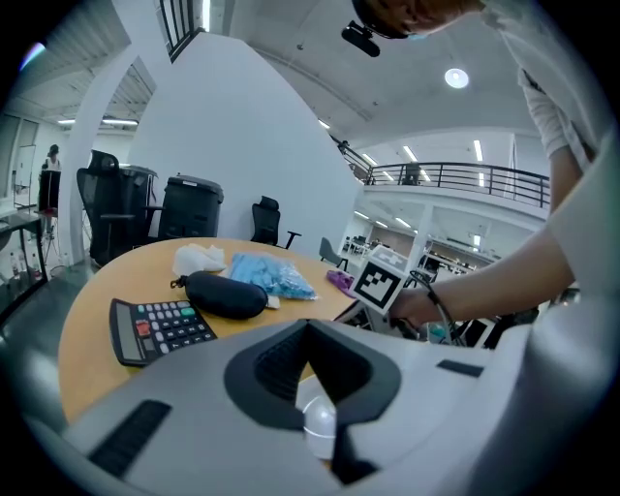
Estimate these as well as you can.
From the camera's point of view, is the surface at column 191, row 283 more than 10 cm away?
yes
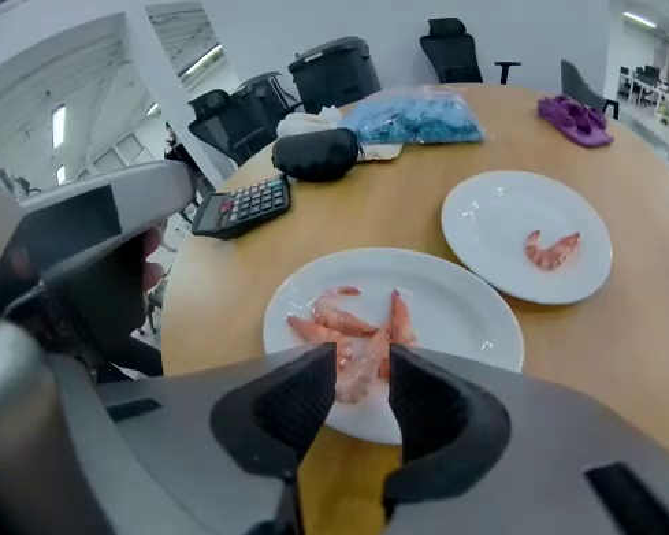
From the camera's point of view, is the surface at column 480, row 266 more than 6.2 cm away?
yes
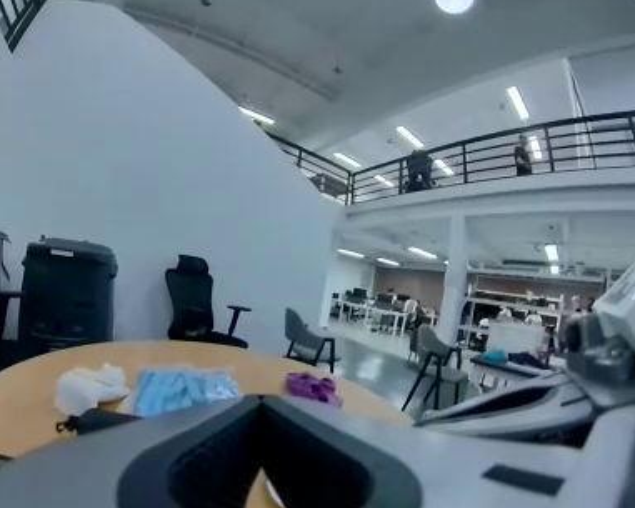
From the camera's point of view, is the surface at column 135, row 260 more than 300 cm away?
no
